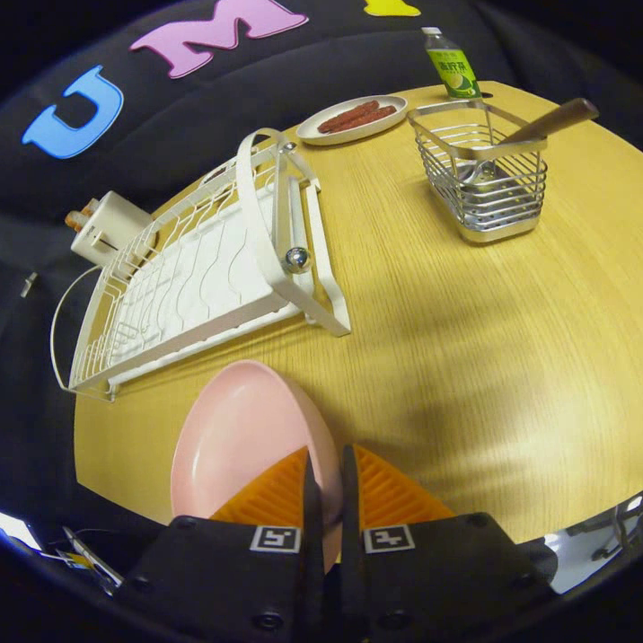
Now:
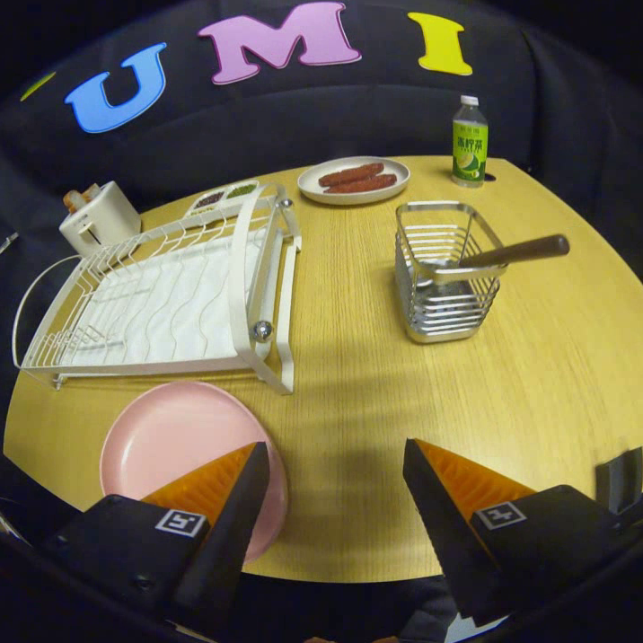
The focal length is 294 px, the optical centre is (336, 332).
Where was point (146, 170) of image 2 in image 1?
[140, 171]
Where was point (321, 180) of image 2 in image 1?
[320, 128]
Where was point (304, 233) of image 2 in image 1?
[320, 174]
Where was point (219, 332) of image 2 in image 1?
[251, 282]
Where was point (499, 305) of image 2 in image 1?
[550, 196]
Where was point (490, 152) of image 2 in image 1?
[476, 73]
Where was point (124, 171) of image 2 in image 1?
[117, 179]
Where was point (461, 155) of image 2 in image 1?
[449, 78]
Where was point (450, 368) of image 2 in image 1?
[523, 265]
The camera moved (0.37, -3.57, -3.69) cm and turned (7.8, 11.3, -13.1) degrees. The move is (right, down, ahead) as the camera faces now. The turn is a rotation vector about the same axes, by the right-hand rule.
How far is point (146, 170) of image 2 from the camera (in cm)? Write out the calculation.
Match in image 1: (140, 171)
Lens distortion: too large to triangulate
Estimated depth ≈ 55.0 cm
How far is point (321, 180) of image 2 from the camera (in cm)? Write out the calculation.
Match in image 1: (320, 128)
Lens distortion: too large to triangulate
Estimated depth ≈ 46.9 cm
